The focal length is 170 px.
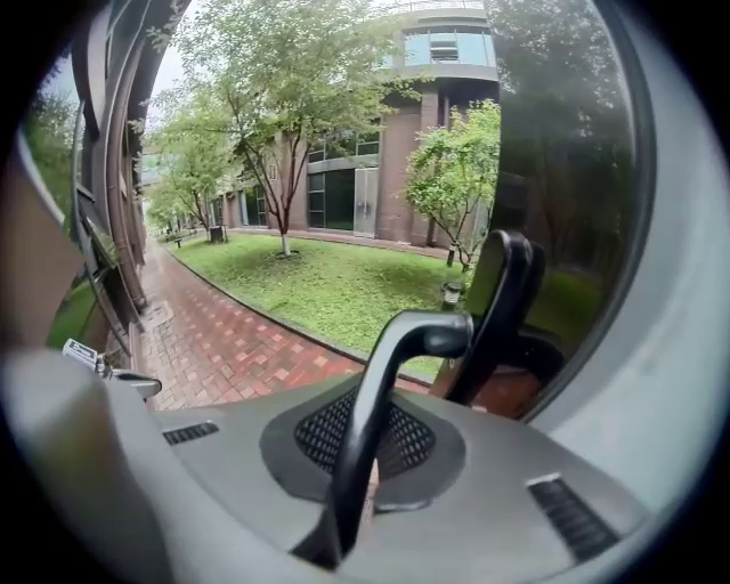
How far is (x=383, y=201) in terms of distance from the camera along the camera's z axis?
5.546 m

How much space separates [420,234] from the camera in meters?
5.285

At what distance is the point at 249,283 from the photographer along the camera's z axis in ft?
8.615

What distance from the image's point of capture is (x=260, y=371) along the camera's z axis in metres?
1.232

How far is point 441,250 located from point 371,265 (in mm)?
2772

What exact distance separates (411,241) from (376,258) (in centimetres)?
216.7

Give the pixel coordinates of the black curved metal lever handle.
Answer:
(392, 366)

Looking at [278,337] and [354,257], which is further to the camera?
[354,257]

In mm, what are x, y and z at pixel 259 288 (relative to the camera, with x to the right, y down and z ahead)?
(-1747, -4, 2499)

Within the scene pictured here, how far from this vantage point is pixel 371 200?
573.2cm

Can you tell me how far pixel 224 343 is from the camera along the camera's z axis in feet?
4.728

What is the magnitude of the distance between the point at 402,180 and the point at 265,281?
4993 millimetres

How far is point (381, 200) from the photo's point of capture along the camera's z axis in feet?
18.236

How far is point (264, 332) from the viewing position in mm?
1667

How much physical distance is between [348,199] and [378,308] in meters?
5.482

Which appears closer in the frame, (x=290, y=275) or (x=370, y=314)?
(x=370, y=314)

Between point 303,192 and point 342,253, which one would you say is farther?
point 303,192

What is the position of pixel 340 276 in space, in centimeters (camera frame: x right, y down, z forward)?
(-47.6, -20.5, 296.1)
